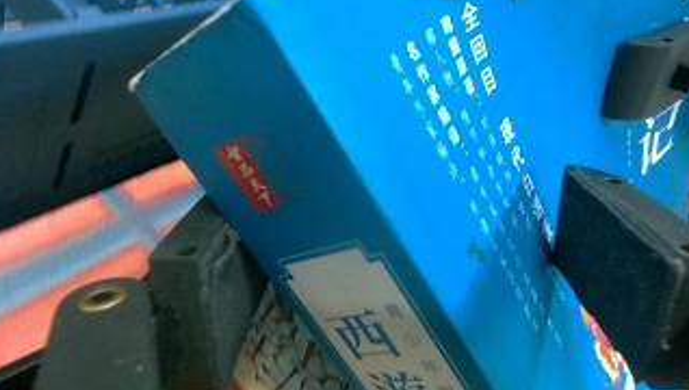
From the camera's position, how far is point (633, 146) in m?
0.15

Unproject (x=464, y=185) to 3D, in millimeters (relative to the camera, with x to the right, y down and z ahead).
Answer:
(24, -2, 92)

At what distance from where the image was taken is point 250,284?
84 mm

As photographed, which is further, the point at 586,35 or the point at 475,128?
the point at 586,35

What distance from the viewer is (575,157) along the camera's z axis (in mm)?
126

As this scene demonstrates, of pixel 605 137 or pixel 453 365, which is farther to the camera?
pixel 605 137

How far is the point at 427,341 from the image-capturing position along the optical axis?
9.0 centimetres

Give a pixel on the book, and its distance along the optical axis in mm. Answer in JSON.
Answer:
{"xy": [430, 126], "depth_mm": 85}

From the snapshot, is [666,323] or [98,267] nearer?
[666,323]

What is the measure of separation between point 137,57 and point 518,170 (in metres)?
0.11

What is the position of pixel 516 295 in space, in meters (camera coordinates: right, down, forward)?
(0.038, 0.022, 0.101)

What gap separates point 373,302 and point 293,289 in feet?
0.05

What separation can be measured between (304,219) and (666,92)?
0.395 ft

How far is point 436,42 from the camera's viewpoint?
0.09 metres

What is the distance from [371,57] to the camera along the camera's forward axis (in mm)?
76

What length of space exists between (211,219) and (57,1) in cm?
8.9

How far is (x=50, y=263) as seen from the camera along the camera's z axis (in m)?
0.11

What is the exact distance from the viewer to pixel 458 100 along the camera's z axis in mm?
90
